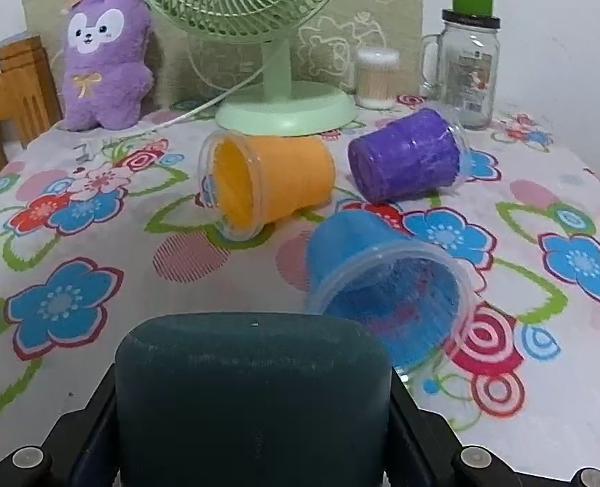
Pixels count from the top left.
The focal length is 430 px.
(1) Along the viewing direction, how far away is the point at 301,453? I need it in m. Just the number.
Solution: 0.074
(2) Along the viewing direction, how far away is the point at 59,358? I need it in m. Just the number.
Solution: 0.209
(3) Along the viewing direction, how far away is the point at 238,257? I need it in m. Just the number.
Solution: 0.286
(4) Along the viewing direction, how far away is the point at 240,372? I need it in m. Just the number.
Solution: 0.076
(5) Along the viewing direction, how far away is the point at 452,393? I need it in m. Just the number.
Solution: 0.194
